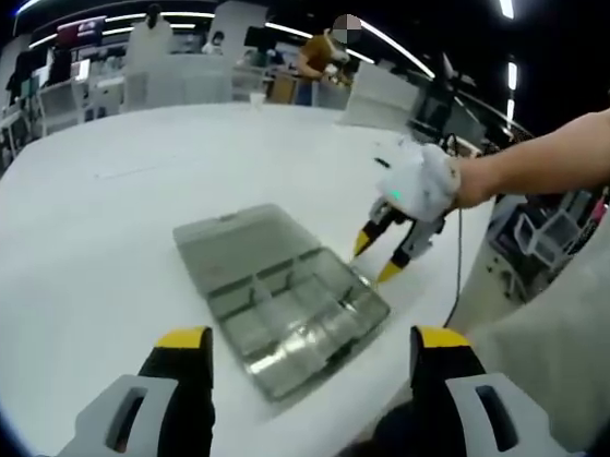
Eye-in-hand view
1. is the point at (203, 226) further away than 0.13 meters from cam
Yes.
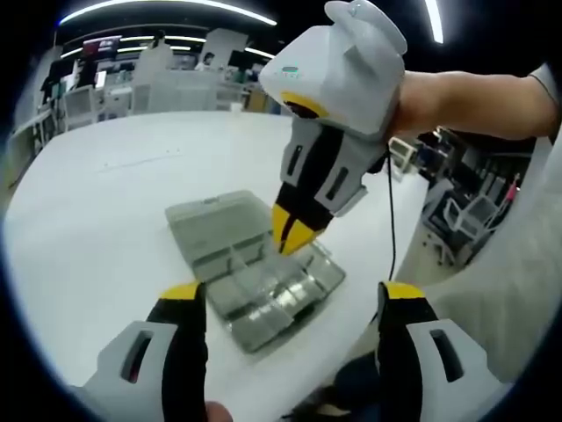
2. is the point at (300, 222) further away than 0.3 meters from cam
No.
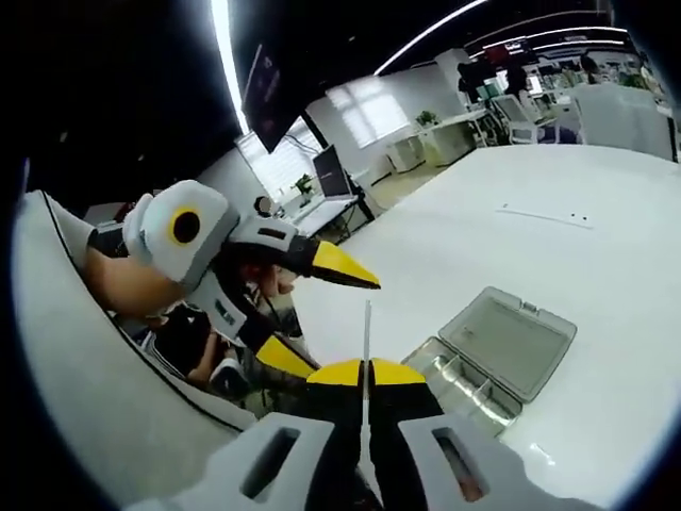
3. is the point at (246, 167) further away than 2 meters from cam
Yes.
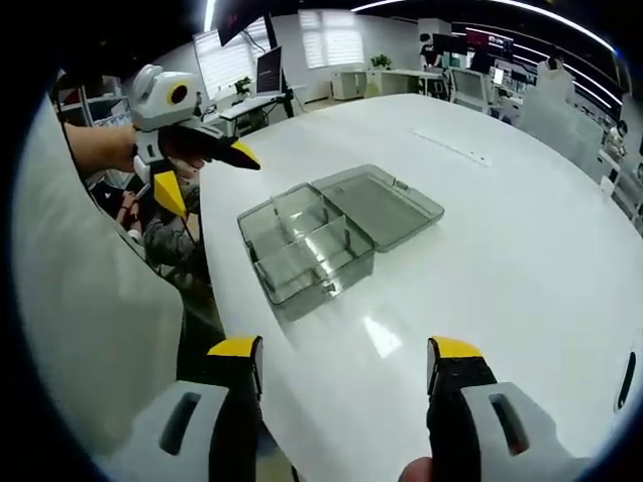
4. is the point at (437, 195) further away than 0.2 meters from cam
Yes.
